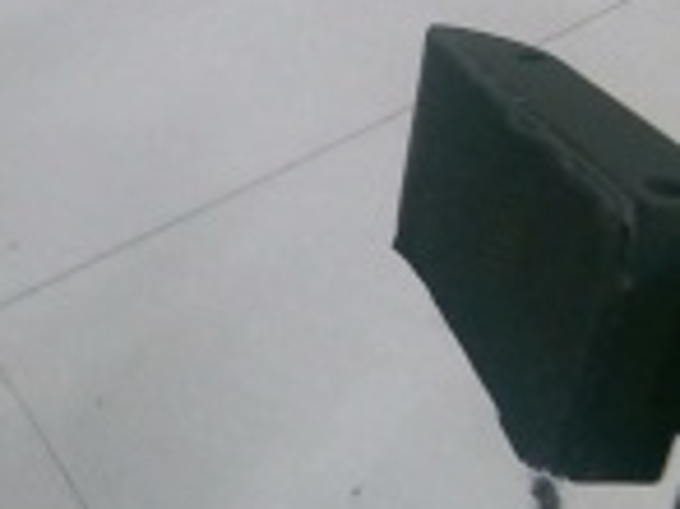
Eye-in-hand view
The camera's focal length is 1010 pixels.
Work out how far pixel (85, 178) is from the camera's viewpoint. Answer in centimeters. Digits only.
17.1
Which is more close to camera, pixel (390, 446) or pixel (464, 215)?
pixel (464, 215)
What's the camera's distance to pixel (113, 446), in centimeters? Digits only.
14.8
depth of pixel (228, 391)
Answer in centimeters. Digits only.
16.0
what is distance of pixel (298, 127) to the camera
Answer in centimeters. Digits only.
19.3
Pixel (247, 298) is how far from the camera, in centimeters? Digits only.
17.0
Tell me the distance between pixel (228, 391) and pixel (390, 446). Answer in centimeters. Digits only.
2.7
